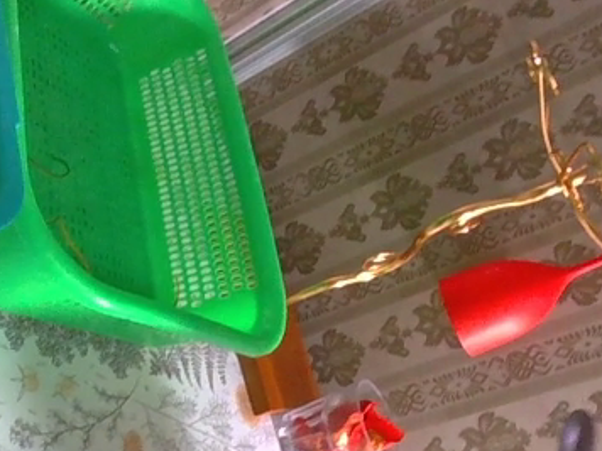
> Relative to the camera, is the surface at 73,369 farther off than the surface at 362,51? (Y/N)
N.
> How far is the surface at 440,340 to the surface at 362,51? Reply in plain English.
Best guess: 35.0 centimetres.
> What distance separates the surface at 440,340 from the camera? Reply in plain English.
It's roughly 73.3 centimetres from the lens.
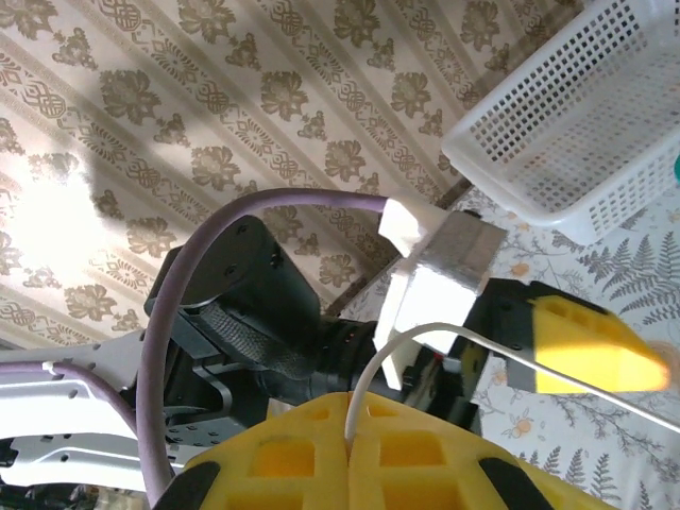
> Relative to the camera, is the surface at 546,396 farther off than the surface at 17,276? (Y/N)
N.
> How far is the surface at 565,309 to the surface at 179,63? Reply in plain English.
Best guess: 52.0 centimetres.
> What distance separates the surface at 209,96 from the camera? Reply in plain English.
It's roughly 54.6 centimetres from the lens.
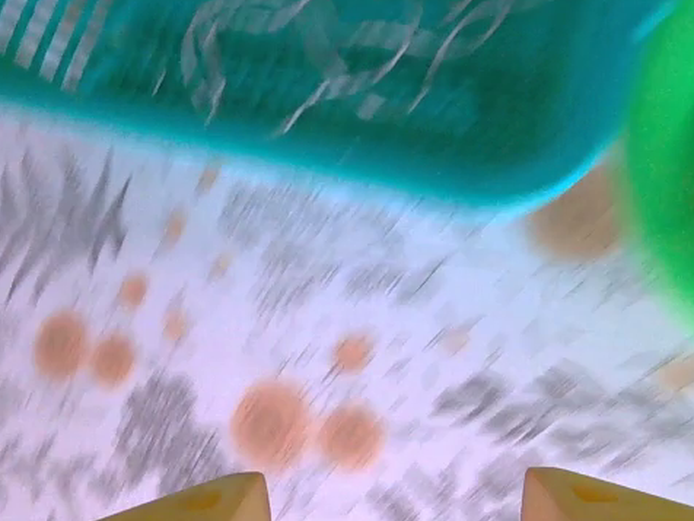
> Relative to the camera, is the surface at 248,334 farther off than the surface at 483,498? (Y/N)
Y.
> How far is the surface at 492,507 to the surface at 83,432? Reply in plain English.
Best guess: 22.2 centimetres.
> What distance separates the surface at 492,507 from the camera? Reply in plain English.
It's roughly 22.4 centimetres from the lens.
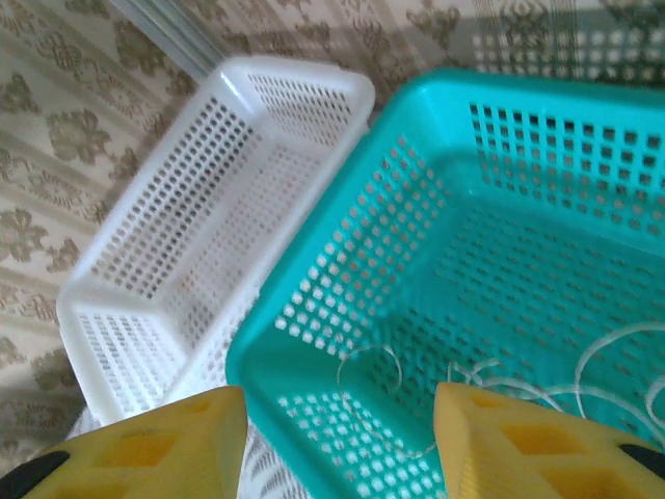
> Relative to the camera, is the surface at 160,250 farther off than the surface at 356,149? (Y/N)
Y.
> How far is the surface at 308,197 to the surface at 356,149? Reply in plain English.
Best guess: 4.9 centimetres.
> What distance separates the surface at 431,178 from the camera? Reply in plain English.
It's roughly 32.4 centimetres from the lens.
